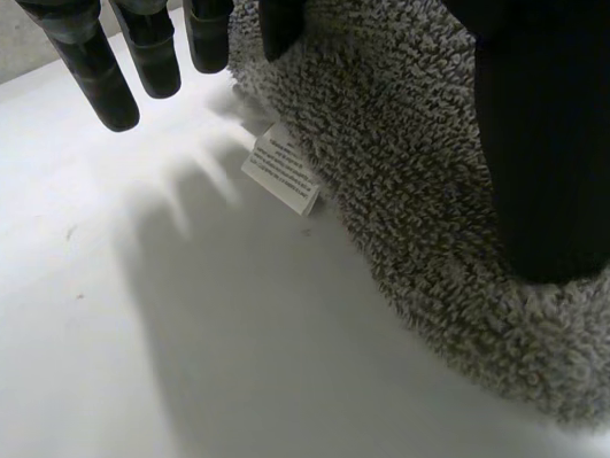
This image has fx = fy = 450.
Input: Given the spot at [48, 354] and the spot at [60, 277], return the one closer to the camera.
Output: the spot at [48, 354]
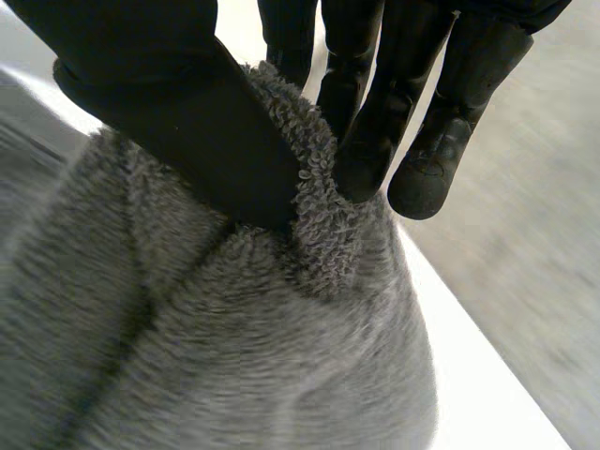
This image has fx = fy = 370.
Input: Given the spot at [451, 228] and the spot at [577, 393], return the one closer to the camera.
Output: the spot at [577, 393]
